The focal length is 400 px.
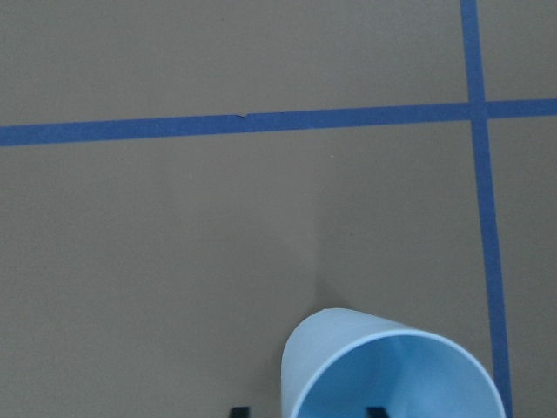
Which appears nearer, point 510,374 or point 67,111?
point 67,111

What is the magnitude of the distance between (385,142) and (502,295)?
11.3cm

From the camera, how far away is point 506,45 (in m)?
0.235

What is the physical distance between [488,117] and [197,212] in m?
0.175

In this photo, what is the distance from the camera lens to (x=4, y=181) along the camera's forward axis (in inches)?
7.98

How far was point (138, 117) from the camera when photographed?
21.0 centimetres

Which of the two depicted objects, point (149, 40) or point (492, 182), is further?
point (492, 182)

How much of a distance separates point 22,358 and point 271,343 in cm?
12.7

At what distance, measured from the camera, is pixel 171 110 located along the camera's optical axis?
0.212m

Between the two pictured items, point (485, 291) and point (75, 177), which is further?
point (485, 291)

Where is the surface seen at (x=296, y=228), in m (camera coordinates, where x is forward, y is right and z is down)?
(0.220, 0.010, 0.010)

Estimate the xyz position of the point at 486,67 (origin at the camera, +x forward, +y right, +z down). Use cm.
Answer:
(23.3, 12.0, -8.3)

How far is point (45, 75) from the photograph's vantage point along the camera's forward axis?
0.205 meters

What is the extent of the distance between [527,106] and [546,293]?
0.364ft

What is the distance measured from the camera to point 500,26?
23.5 centimetres

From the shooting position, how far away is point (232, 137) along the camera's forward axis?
0.216 metres

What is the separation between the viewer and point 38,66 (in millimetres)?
205

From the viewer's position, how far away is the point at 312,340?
191 millimetres

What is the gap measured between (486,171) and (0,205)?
0.862 feet

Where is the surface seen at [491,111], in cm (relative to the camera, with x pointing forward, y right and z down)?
(23.4, 12.3, -5.8)

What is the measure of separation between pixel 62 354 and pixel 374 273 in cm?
17.0
